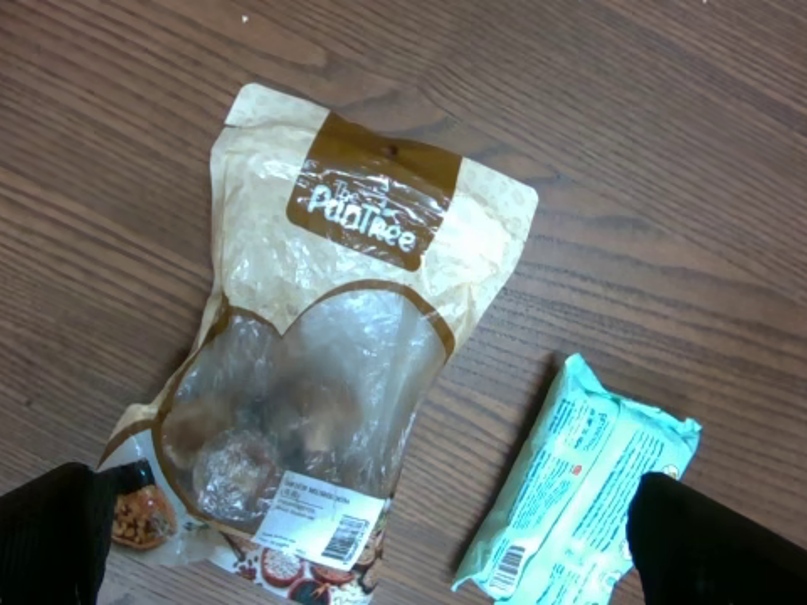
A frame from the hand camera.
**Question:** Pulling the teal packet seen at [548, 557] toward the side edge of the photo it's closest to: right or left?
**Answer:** right

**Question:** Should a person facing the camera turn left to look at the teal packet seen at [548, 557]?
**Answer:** yes

